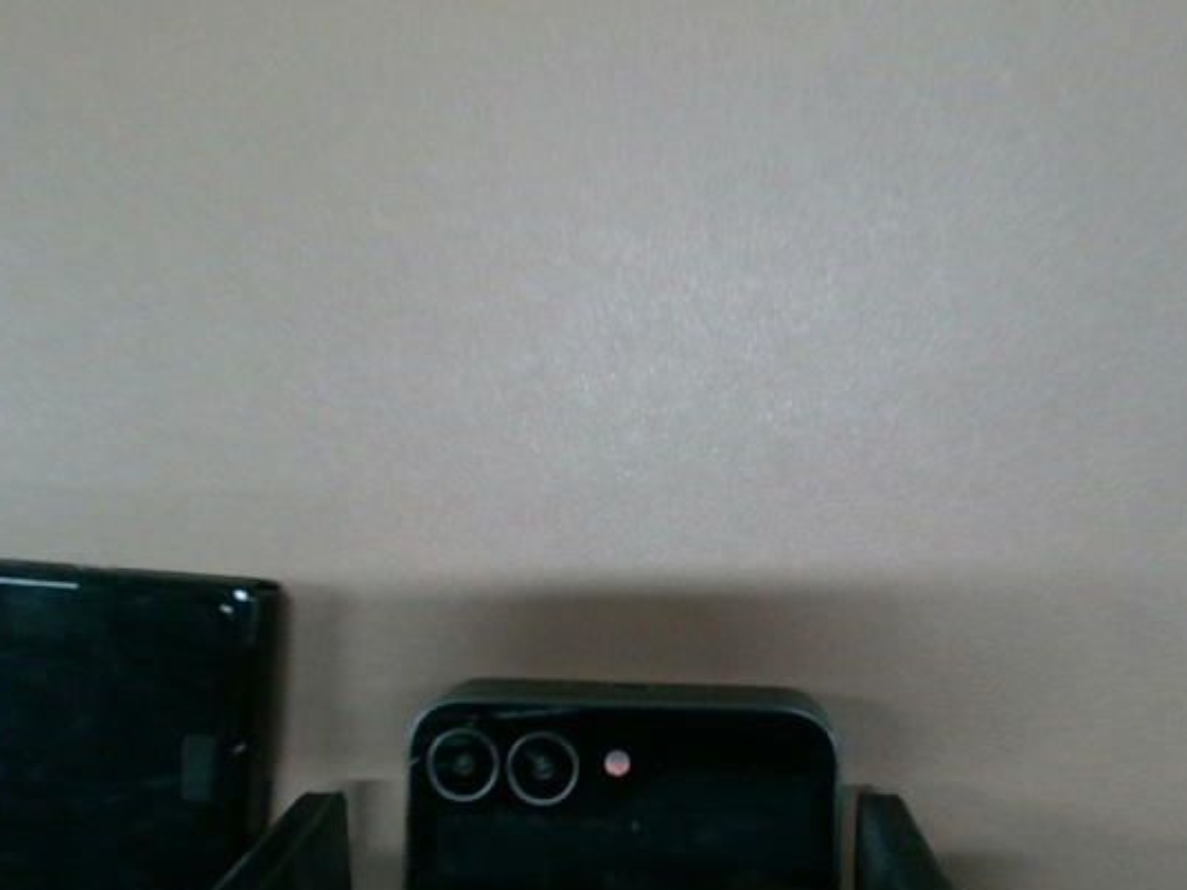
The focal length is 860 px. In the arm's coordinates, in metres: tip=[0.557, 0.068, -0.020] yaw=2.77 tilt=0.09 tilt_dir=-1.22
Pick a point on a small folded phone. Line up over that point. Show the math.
Small folded phone: at (622, 846)
Where the gripper would land: (603, 814)
Offset right in the picture: about 0.006 m
Offset up in the picture: about 0.007 m (measured in the arm's xy plane; from this camera angle, the point appears below the landing spot)
Picture right, in the arm's axes = (cos(yaw), sin(yaw)) = (cos(2.77), sin(2.77)) = (-0.932, 0.363)
Picture up, in the arm's axes = (-sin(yaw), cos(yaw)) = (-0.363, -0.932)
Move = offset right * picture right + offset up * picture up = 0.006 * (-0.932, 0.363) + 0.007 * (-0.363, -0.932) = (-0.008, -0.004) m
Target = tip + move = (0.557, 0.068) + (-0.008, -0.004) = (0.549, 0.064) m
Distance to move = sqrt((-0.008)^2 + (-0.004)^2) = 0.009 m
Already lined up (within 0.02 m)? 0.009 < 0.02, so yes
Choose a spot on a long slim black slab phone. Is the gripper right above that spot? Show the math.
Long slim black slab phone: at (96, 757)
Where the gripper would land: (603, 814)
Offset right in the picture: about -0.087 m
Offset up in the picture: about 0.017 m
Picture right, in the arm's axes = (cos(yaw), sin(yaw)) = (cos(2.77), sin(2.77)) = (-0.932, 0.363)
Picture up, in the arm's axes = (-sin(yaw), cos(yaw)) = (-0.363, -0.932)
Move = offset right * picture right + offset up * picture up = -0.087 * (-0.932, 0.363) + 0.017 * (-0.363, -0.932) = (0.075, -0.047) m
Target = tip + move = (0.557, 0.068) + (0.075, -0.047) = (0.632, 0.021) m
Distance to move = sqrt(0.075^2 + (-0.047)^2) = 0.089 m
Lined up (within 0.02 m)? 0.089 >= 0.02, so no
